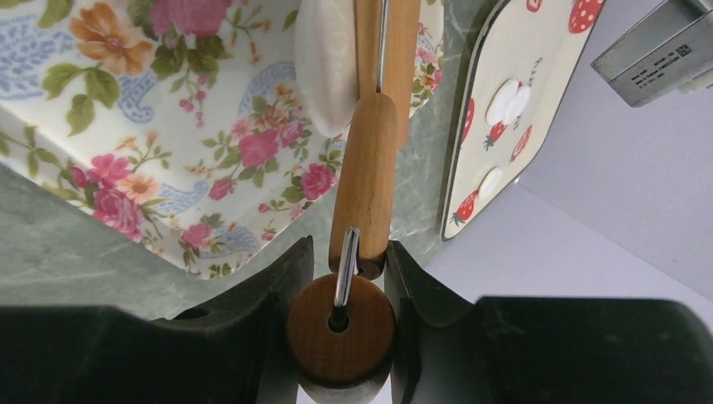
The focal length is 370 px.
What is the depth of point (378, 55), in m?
0.164
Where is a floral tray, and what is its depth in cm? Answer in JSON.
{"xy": [156, 126], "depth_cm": 15.7}
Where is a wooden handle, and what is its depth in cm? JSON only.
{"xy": [365, 189], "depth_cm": 13.8}
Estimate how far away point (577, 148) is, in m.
0.614
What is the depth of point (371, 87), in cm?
17.4
